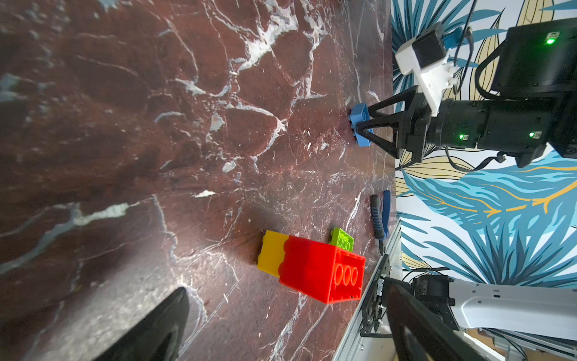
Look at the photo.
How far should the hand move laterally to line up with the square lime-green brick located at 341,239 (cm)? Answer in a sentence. To be in line with the square lime-green brick located at 341,239, the fingertips should slide 7.9 cm right.
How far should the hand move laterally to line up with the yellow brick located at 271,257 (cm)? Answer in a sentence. To be in line with the yellow brick located at 271,257, the fingertips should slide 1.4 cm left.
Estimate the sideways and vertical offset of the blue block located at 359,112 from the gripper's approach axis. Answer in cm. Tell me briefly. You'd move 11.6 cm right and 3.2 cm up.
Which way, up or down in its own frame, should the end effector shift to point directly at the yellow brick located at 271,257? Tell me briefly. It's down.
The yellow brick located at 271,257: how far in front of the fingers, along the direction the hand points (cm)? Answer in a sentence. The approach-axis offset between the TCP and the yellow brick located at 271,257 is 6.1 cm.
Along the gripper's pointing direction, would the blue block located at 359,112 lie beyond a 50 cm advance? no
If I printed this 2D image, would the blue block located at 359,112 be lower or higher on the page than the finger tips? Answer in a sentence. The blue block located at 359,112 is higher in the 2D image.
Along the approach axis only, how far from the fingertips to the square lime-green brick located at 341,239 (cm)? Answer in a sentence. Only counting the approach direction, the square lime-green brick located at 341,239 is forward of the fingertip plane by 16.8 cm.
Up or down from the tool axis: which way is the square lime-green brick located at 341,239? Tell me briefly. Move the gripper down.
